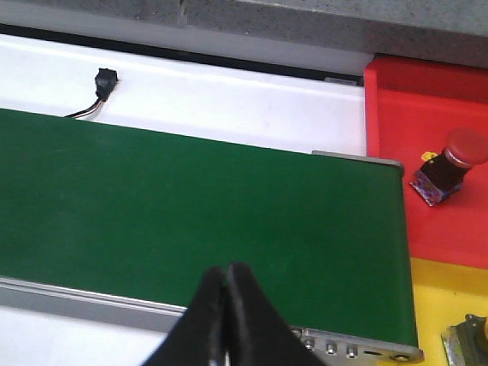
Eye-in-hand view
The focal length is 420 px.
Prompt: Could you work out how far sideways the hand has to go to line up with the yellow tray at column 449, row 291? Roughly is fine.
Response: right 194 millimetres

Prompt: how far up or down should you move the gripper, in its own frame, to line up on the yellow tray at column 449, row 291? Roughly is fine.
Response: down 145 millimetres

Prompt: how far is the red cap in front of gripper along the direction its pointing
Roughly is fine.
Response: 246 millimetres

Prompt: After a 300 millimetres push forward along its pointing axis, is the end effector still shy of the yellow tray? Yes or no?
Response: no

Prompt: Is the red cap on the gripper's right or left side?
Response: right

